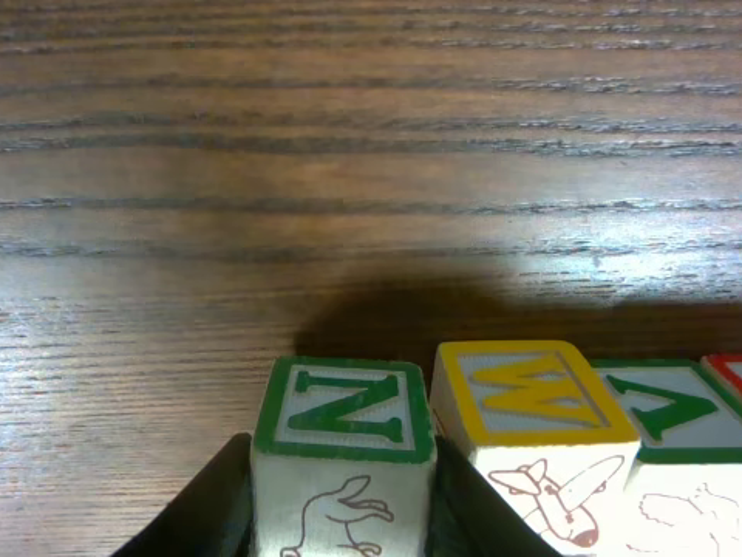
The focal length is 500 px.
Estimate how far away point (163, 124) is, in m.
0.084
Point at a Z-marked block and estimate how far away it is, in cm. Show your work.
Location: (345, 443)
Edge pixels: (252, 457), (435, 457)
Size in the image = 435 - 252 = 183 px
Real size ~ 2.8 cm
Distance = focal length * real size / size in the image = 500 * 2.8 / 183 = 7.7 cm
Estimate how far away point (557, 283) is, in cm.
10.1
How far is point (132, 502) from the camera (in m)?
0.128
